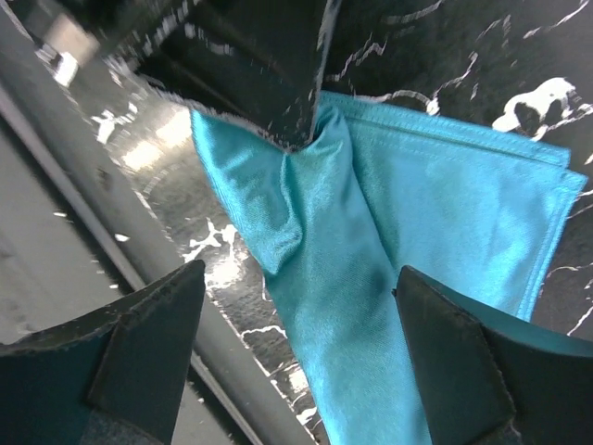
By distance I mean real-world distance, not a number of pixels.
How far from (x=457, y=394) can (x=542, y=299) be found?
124 mm

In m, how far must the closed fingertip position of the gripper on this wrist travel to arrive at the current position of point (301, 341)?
0.031

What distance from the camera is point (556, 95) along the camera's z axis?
0.533 ft

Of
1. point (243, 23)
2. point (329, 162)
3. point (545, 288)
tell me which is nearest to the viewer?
point (243, 23)

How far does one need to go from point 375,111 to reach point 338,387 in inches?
4.94

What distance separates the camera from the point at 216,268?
0.196 m

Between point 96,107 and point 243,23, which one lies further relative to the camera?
point 96,107

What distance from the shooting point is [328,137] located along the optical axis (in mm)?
156

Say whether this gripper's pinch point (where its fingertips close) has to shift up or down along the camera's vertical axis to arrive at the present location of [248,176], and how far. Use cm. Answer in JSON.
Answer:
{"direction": "up", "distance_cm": 4.0}

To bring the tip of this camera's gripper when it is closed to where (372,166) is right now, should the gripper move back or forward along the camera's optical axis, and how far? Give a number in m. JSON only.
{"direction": "forward", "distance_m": 0.026}

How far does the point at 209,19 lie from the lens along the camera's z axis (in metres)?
0.091

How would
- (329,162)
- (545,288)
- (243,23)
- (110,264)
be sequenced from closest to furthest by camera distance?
(243,23), (329,162), (545,288), (110,264)

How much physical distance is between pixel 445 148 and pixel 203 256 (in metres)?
0.134

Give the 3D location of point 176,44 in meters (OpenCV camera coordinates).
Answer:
(-0.033, -0.048, 0.095)

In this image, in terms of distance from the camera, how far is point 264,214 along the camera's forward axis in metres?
0.152

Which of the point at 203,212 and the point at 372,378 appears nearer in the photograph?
the point at 372,378

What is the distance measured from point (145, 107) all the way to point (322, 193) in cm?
10.4

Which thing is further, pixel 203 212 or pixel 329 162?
pixel 203 212

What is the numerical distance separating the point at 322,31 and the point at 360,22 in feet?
0.246

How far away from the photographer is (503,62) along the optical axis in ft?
0.531

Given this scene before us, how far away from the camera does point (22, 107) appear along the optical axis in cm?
19.0

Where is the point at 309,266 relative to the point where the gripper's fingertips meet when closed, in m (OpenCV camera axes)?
(0.006, -0.003, 0.003)

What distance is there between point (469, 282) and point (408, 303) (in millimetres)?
69

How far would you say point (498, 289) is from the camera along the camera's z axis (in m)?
0.184

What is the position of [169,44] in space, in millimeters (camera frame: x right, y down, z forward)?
(-35, -48, 96)

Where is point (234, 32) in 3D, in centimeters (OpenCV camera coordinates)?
(-1.8, -5.2, 9.8)

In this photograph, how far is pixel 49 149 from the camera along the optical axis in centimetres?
19.5
